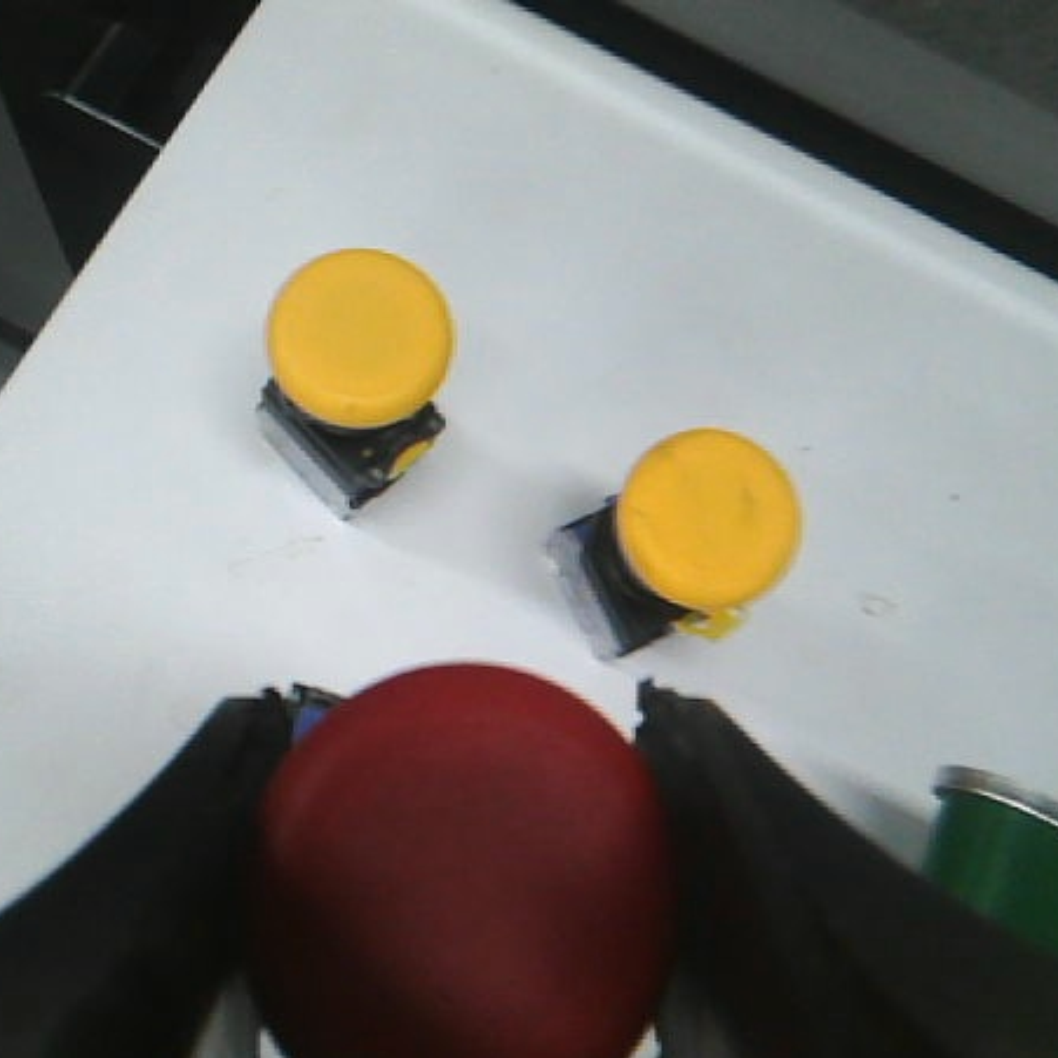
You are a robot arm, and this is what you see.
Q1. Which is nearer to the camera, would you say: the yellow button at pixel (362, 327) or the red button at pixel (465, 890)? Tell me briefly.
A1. Looks like the red button.

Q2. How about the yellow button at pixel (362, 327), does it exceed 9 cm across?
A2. No

